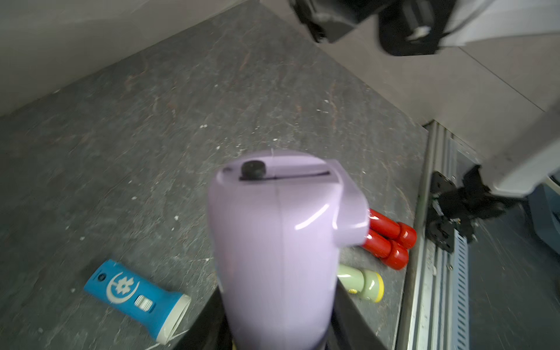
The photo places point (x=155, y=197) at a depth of 314 mm.
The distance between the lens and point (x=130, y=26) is 384 mm.
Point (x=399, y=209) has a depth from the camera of 459 mm.
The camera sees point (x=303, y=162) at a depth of 63 mm.
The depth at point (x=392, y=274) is 387 mm.
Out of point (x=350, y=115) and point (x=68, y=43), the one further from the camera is point (x=350, y=115).
